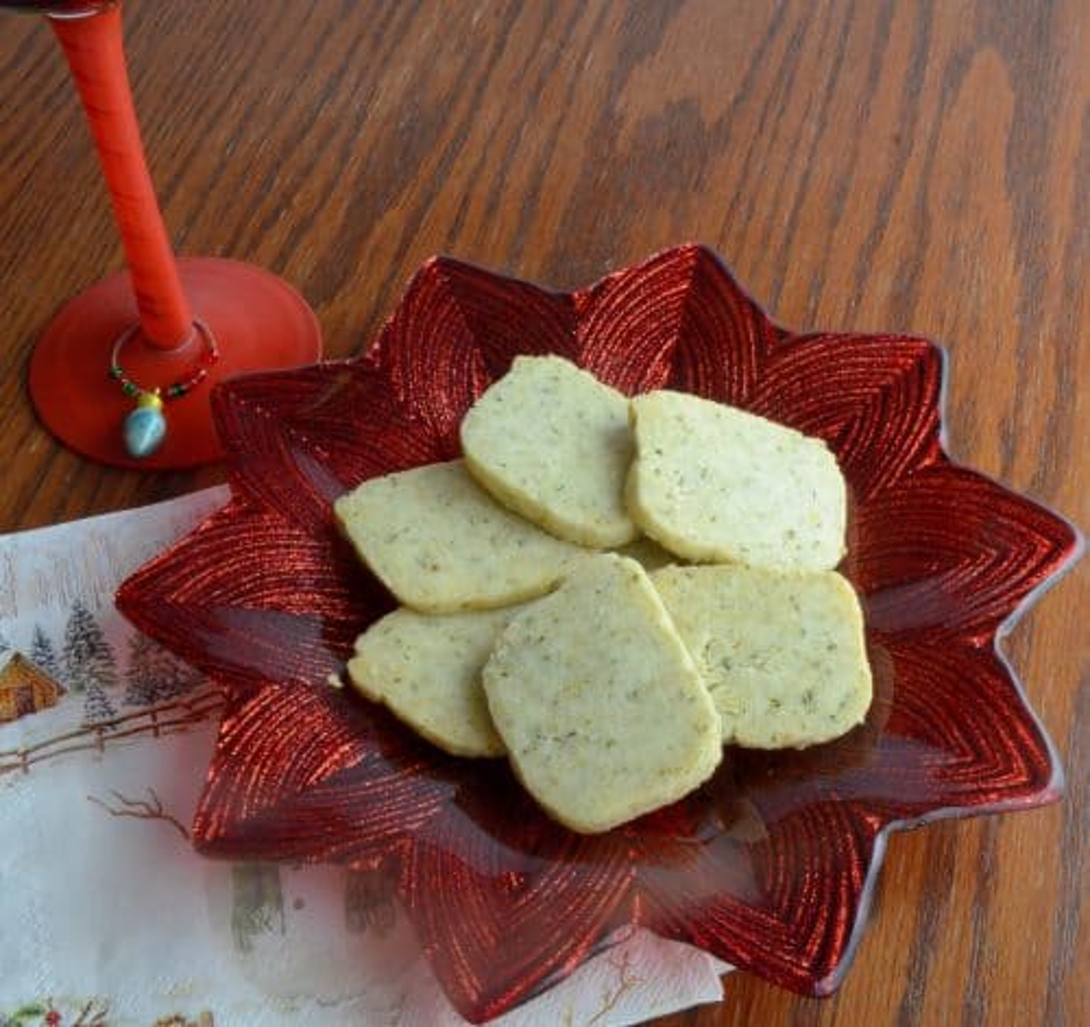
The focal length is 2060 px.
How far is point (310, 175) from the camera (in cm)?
55.4
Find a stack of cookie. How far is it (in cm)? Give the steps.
Location: (611, 594)
Edges: (362, 559), (860, 615)
Apparent size = √((860 - 362)² + (615 - 559)²) = 501 px
Actual size ≈ 10.4 cm
Depth = focal length · actual size / apparent size = 2060 · 10.4 / 501 = 42.8 cm
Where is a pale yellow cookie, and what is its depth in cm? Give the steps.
Location: (602, 701)
Edges: (572, 572), (631, 818)
Apparent size = √((631 - 572)² + (818 - 572)²) = 253 px
Actual size ≈ 5.0 cm
Depth = focal length · actual size / apparent size = 2060 · 5.0 / 253 = 40.7 cm
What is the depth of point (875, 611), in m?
0.444
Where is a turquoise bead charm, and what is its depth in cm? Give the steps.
Location: (144, 426)
Edges: (138, 458), (153, 393)
Apparent size = √((153 - 138)² + (458 - 393)²) = 67 px
Actual size ≈ 1.6 cm
Depth = focal length · actual size / apparent size = 2060 · 1.6 / 67 = 49.2 cm
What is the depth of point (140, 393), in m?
0.495
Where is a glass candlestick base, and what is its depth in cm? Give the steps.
Location: (112, 310)
Edges: (35, 408), (308, 306)
Apparent size = √((308 - 35)² + (408 - 306)²) = 291 px
Actual size ≈ 7.2 cm
Depth = focal length · actual size / apparent size = 2060 · 7.2 / 291 = 51.0 cm
